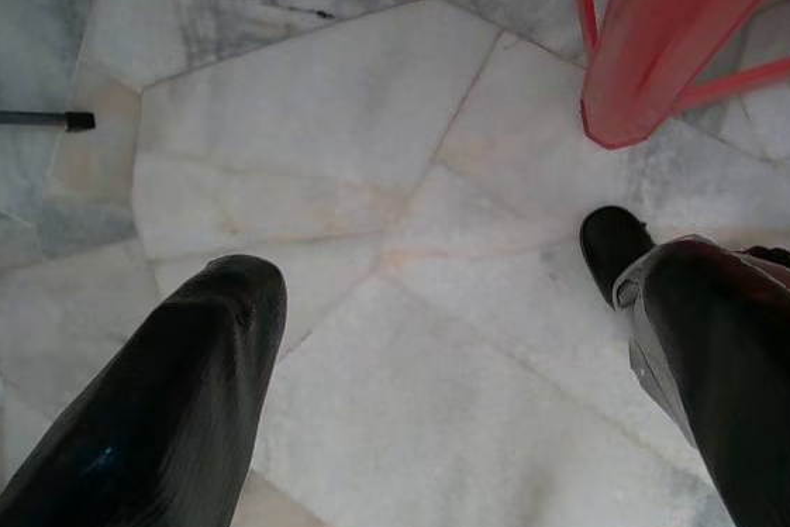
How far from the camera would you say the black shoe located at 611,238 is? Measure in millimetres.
The camera is 588 millimetres from the black shoe located at 611,238.
